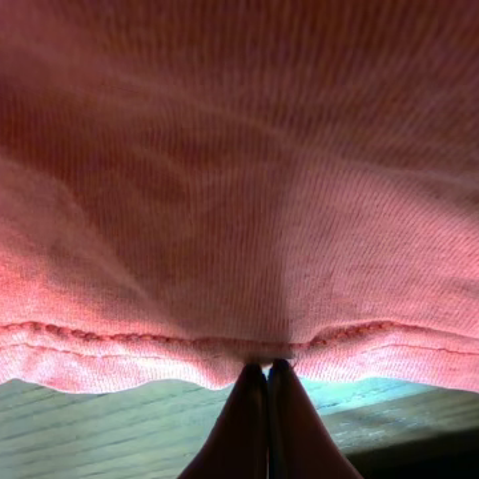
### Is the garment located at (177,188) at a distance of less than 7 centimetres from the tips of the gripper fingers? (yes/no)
yes

